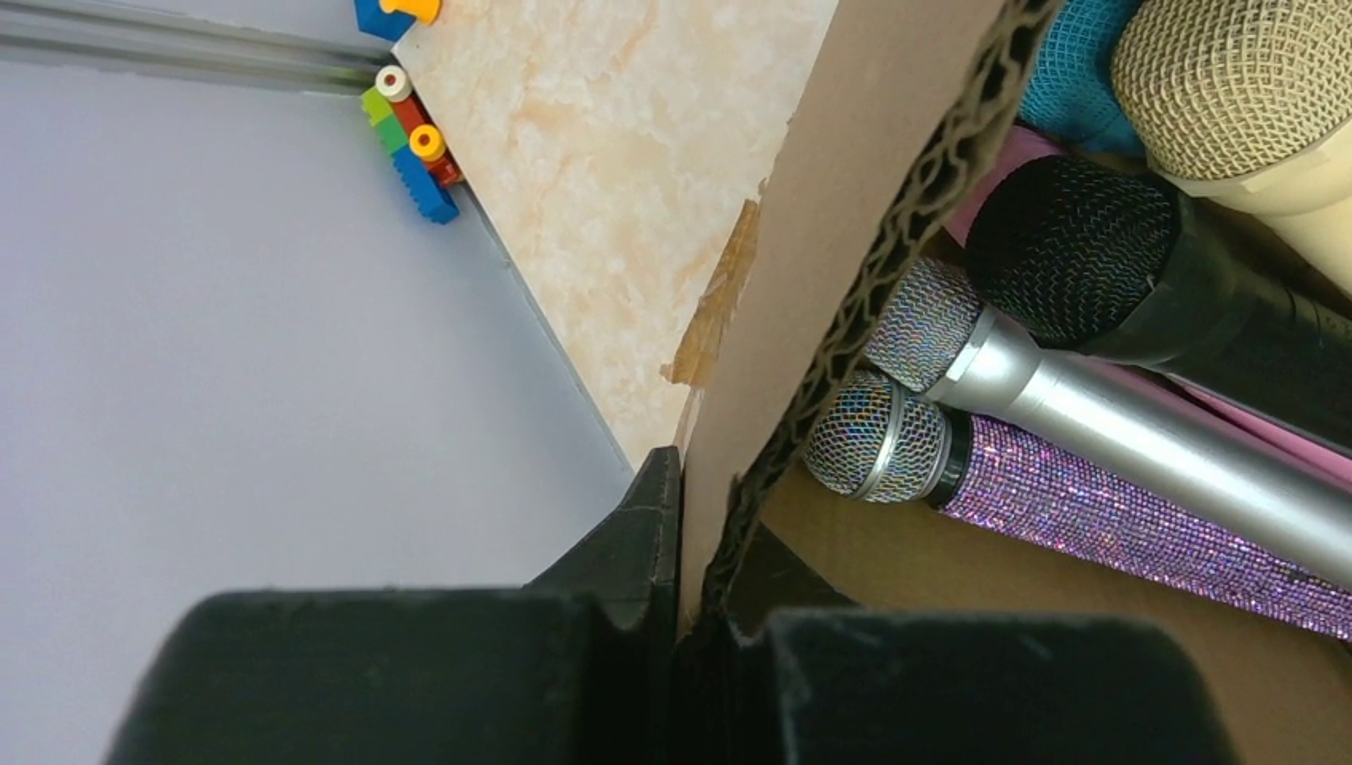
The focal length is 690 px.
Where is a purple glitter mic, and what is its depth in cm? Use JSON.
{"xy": [1025, 490], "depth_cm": 24.8}
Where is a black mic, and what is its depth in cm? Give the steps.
Position in the image: (1100, 262)
Edge pixels: (1151, 369), (1204, 222)
Size in the image = √((1204 - 1151)² + (369 - 222)²) = 156 px
True size ≈ 3.9 cm
Depth = focal length · true size / size in the image = 690 · 3.9 / 156 = 17.2 cm
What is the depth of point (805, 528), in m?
0.244
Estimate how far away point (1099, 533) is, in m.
0.251
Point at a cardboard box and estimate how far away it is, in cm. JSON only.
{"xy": [1260, 660], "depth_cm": 26.2}
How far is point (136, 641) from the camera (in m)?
0.335
